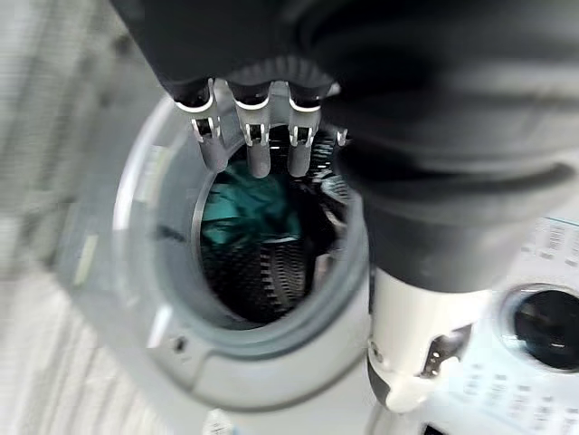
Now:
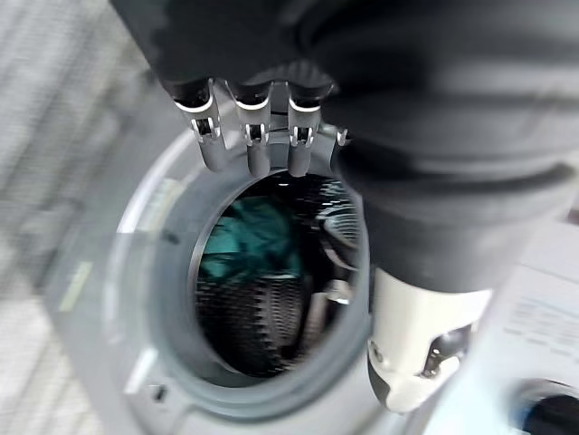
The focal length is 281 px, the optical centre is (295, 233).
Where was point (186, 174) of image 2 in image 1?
[174, 139]
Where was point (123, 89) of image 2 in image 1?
[98, 59]
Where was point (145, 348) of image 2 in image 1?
[160, 306]
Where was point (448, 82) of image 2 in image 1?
on the gripper
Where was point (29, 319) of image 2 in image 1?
[47, 296]
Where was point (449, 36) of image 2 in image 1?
on the gripper
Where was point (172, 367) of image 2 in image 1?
[187, 319]
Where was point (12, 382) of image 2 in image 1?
[41, 357]
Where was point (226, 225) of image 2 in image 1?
[222, 191]
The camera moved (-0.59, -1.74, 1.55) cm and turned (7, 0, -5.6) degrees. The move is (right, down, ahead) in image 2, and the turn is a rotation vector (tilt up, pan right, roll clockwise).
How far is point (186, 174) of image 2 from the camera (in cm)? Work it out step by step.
Same point in image 1: (174, 139)
Lens distortion: small
With the camera's turn undone = (174, 139) rotated by (-7, 0, 5.6) degrees = (186, 165)
Disparity in y = 165 - 174 = -9 px, too small to triangulate
Depth by eye ≈ 44.2 cm
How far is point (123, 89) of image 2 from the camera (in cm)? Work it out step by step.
Same point in image 1: (98, 59)
Lens distortion: small
With the camera's turn undone = (98, 59) rotated by (-7, 0, 5.6) degrees = (126, 87)
Disparity in x = 126 - 123 = 3 px, too small to triangulate
Depth by eye ≈ 54.9 cm
